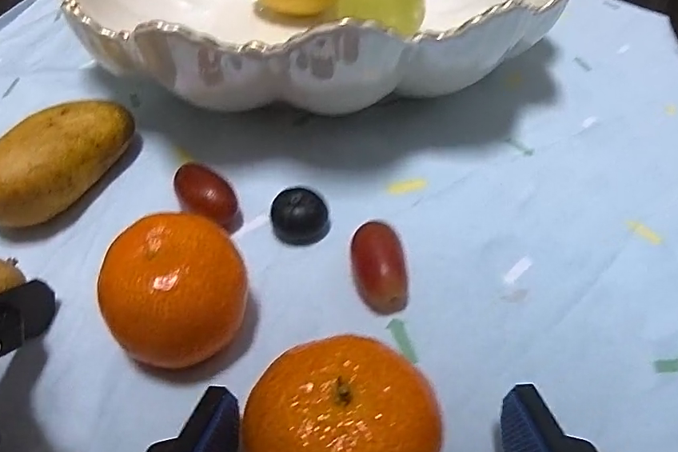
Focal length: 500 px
What's the grasp width for the blueberry at (x=297, y=215)? 20 mm.
